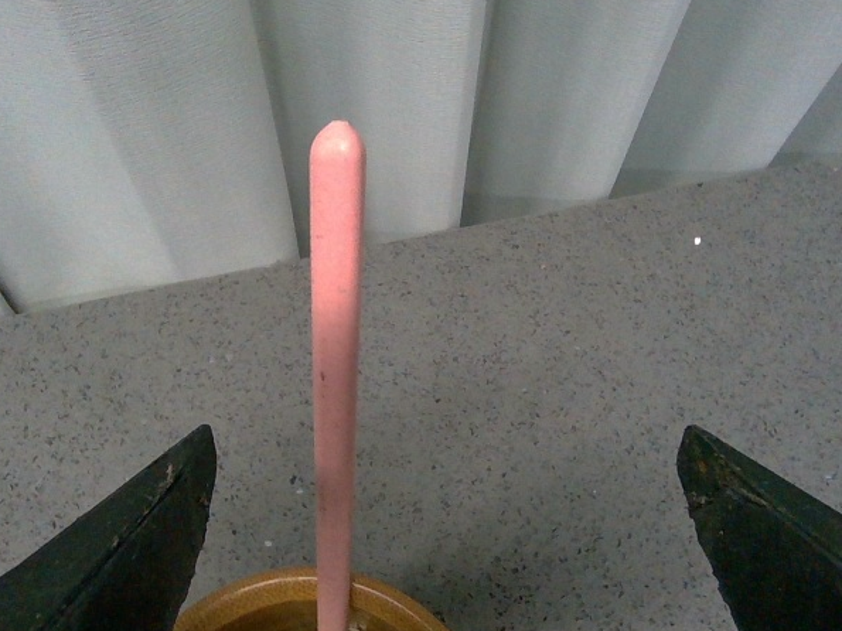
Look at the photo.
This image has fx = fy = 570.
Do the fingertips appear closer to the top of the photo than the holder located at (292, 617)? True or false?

True.

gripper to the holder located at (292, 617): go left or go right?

Left!

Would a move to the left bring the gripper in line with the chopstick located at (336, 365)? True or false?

True.

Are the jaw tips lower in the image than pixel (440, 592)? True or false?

False.

